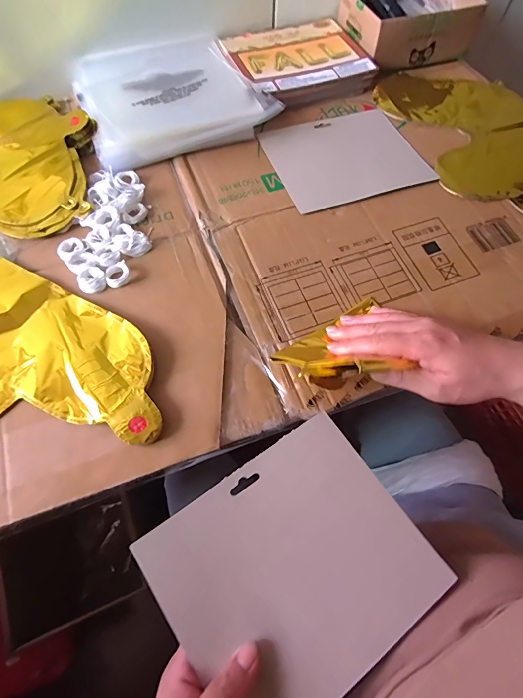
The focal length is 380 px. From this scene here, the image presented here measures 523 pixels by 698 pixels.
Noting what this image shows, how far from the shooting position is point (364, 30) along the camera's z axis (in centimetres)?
58.3

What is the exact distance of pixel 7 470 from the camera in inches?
12.92

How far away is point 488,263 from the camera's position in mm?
442

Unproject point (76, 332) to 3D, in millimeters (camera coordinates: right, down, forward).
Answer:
(-184, -16, 378)

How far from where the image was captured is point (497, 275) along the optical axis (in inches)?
17.17

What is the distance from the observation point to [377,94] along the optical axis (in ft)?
1.931

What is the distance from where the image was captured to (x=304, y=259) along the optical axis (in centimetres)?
43.4

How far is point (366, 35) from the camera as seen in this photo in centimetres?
58.5

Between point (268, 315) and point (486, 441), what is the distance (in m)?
0.483

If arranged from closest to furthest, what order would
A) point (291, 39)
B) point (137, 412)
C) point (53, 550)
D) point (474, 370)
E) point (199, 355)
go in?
point (474, 370) < point (137, 412) < point (199, 355) < point (291, 39) < point (53, 550)

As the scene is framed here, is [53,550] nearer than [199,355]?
No

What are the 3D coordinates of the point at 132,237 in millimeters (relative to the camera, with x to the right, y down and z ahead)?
(-144, -125, 425)

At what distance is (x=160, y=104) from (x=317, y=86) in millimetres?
230

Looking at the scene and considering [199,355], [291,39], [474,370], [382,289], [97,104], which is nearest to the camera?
[474,370]

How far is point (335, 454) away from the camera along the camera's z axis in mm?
340

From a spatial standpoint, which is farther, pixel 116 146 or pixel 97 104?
pixel 97 104

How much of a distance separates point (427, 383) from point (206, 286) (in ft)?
0.793

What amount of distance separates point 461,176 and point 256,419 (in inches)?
16.53

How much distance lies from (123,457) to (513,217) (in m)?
0.526

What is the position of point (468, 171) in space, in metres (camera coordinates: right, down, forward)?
(0.273, -0.234, 0.501)

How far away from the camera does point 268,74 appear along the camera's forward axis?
0.554 metres

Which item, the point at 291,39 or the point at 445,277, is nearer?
the point at 445,277

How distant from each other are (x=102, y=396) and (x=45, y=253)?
20.3cm
